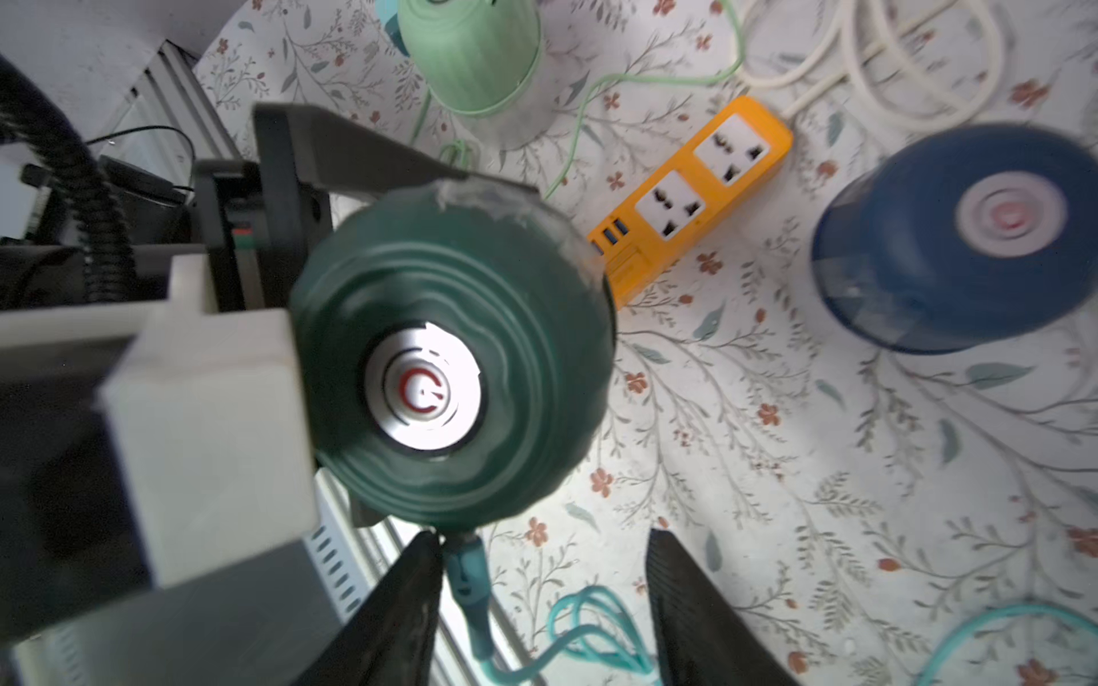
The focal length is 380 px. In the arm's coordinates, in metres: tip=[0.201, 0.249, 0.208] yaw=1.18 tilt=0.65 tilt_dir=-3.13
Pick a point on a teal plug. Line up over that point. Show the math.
Teal plug: at (466, 573)
Going straight down, the gripper lands at: (622, 446)
Offset right in the picture: about -0.020 m
Offset up in the picture: about -0.005 m
Picture right, in the arm's axes = (cos(yaw), sin(yaw)) = (cos(1.18), sin(1.18)) = (0.381, 0.925)
Picture up, in the arm's axes = (-sin(yaw), cos(yaw)) = (-0.925, 0.381)
Move = offset right * picture right + offset up * picture up = -0.020 * (0.381, 0.925) + (-0.005) * (-0.925, 0.381) = (-0.003, -0.020) m
Goal = tip + move = (0.201, 0.249) + (-0.003, -0.020) = (0.198, 0.229) m
Length of the move = sqrt((-0.003)^2 + (-0.020)^2) = 0.02022 m
Already lined up (within 0.02 m)? 0.02022 >= 0.02, so no
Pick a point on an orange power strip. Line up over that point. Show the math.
Orange power strip: at (695, 196)
Going straight down, the gripper lands at: (622, 446)
Offset right in the picture: about 0.053 m
Offset up in the picture: about 0.157 m
Picture right, in the arm's axes = (cos(yaw), sin(yaw)) = (cos(1.18), sin(1.18)) = (0.381, 0.925)
Picture up, in the arm's axes = (-sin(yaw), cos(yaw)) = (-0.925, 0.381)
Move = offset right * picture right + offset up * picture up = 0.053 * (0.381, 0.925) + 0.157 * (-0.925, 0.381) = (-0.125, 0.109) m
Goal = tip + move = (0.201, 0.249) + (-0.125, 0.109) = (0.076, 0.358) m
Length of the move = sqrt((-0.125)^2 + 0.109^2) = 0.166 m
Already lined up (within 0.02 m)? 0.166 >= 0.02, so no
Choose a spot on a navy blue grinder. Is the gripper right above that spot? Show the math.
Navy blue grinder: at (962, 238)
Going straight down, the gripper lands at: (622, 446)
Offset right in the picture: about 0.139 m
Offset up in the picture: about 0.092 m
Picture right, in the arm's axes = (cos(yaw), sin(yaw)) = (cos(1.18), sin(1.18)) = (0.381, 0.925)
Picture up, in the arm's axes = (-sin(yaw), cos(yaw)) = (-0.925, 0.381)
Move = offset right * picture right + offset up * picture up = 0.139 * (0.381, 0.925) + 0.092 * (-0.925, 0.381) = (-0.032, 0.164) m
Goal = tip + move = (0.201, 0.249) + (-0.032, 0.164) = (0.169, 0.413) m
Length of the move = sqrt((-0.032)^2 + 0.164^2) = 0.167 m
Lined up (within 0.02 m)? 0.167 >= 0.02, so no
